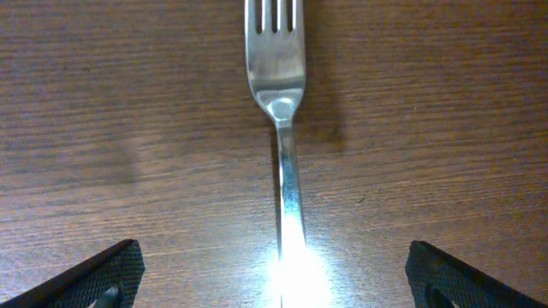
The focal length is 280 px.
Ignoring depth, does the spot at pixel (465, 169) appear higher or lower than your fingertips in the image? higher
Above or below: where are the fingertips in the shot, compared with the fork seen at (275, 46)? below
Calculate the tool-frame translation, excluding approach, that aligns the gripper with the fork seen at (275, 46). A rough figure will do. right by 0 centimetres, then up by 6 centimetres
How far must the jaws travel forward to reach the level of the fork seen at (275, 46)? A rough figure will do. 5 centimetres
